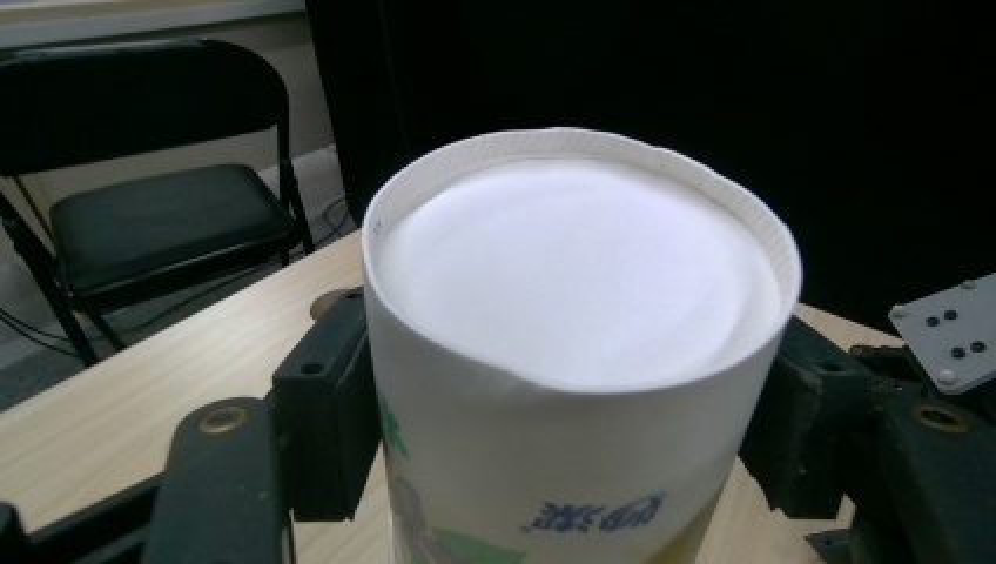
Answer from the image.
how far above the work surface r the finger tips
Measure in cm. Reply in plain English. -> The drop is 20.0 cm.
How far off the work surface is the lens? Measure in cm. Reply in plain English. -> The camera is at 27.3 cm.
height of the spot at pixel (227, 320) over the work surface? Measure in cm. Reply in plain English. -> Its height is 0.0 cm.
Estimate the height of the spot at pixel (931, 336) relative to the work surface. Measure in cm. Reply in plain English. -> It's 12.4 cm up.
